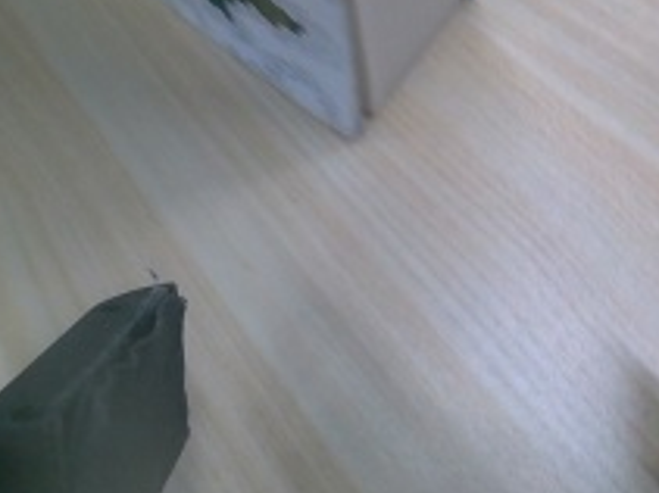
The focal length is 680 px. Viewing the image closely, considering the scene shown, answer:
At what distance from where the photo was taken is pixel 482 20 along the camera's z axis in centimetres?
15.2

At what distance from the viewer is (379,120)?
145 mm

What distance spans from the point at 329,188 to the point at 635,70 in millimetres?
69

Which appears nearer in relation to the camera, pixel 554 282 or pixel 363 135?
pixel 554 282

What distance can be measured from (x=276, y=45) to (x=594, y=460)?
100 millimetres

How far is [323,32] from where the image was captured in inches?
5.02

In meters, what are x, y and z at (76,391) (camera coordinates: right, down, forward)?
(-0.024, 0.014, 0.066)

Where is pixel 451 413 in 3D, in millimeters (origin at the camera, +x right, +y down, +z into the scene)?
(21, 29, 114)

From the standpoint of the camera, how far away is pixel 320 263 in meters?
0.132

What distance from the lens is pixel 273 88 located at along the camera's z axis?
153mm

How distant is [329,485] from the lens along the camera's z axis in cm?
11.3

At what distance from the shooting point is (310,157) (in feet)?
0.470

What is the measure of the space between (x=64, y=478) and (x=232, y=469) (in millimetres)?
57

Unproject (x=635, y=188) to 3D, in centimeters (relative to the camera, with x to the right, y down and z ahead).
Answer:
(5.9, -1.1, 12.7)

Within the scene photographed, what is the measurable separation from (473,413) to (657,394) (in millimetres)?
31

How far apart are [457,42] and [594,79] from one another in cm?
3.1

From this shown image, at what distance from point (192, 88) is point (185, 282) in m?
0.048

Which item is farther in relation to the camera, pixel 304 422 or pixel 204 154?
pixel 204 154

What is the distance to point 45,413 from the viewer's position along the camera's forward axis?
6.2 cm

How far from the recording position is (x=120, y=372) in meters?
0.075
